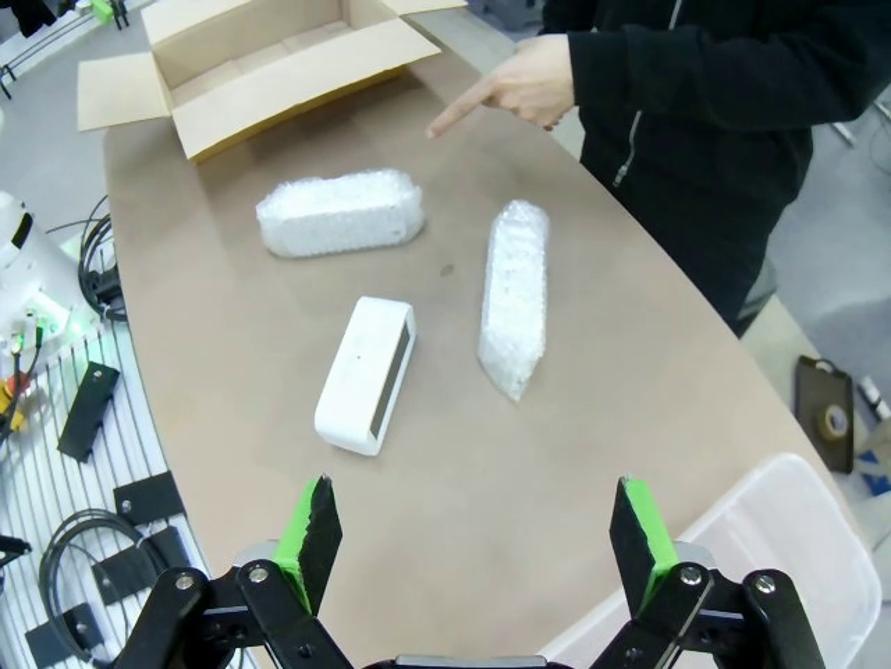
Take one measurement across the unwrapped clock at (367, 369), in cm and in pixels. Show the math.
True size ≈ 13.8 cm
Endpoints: (342, 448), (391, 300)
Size in the image = sqrt((391 - 342)^2 + (448 - 300)^2) = 156 px
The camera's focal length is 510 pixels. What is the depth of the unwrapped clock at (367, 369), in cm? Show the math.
Depth = focal length * true size / size in the image = 510 * 13.8 / 156 = 45.1 cm
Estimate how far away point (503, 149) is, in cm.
63.5
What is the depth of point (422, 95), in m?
0.69
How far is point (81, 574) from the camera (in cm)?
51.5
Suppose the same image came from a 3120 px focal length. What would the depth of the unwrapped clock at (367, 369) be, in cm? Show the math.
Depth = focal length * true size / size in the image = 3120 * 13.8 / 156 = 276.0 cm
